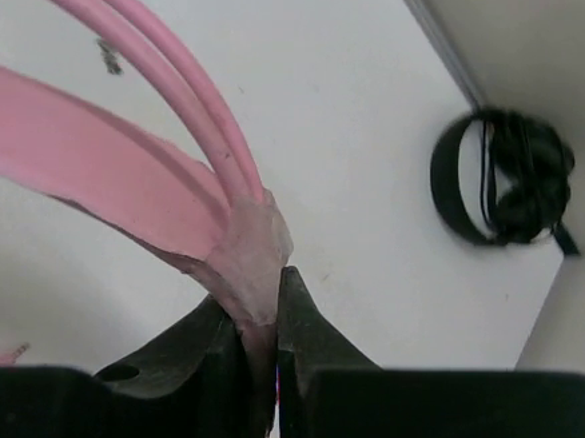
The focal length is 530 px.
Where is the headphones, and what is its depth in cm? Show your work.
Pixel: (522, 146)
Edges: (502, 110), (502, 245)
Size in pixels = 245 − 110 = 135 px
Physical size ≈ 15.5 cm
Depth = focal length × physical size / size in pixels = 530 × 15.5 / 135 = 60.9 cm
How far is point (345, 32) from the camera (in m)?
0.525
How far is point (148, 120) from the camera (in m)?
0.405
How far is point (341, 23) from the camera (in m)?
0.523
